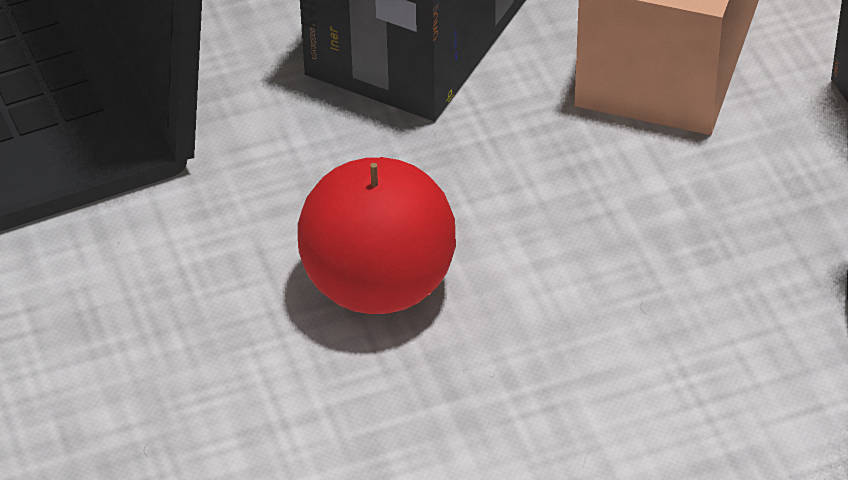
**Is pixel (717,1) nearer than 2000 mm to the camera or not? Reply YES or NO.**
YES

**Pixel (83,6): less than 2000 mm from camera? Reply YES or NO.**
YES

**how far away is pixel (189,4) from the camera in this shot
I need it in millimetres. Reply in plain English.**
Estimated at 973 mm.

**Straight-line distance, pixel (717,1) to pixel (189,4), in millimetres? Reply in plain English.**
That's roughly 205 mm.

